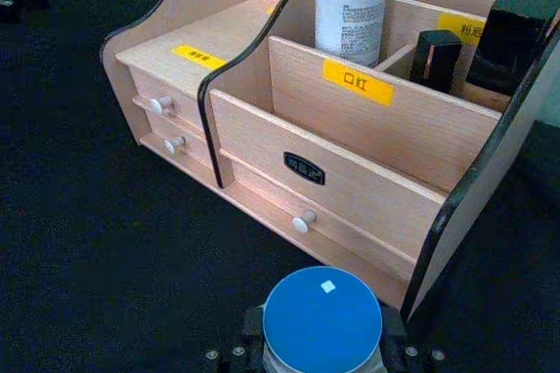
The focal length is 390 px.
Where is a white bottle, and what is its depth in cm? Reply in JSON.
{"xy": [353, 7], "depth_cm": 22.6}
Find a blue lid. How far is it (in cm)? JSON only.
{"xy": [323, 320], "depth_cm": 14.9}
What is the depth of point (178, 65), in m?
0.281
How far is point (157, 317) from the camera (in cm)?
23.4
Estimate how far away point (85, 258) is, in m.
0.266
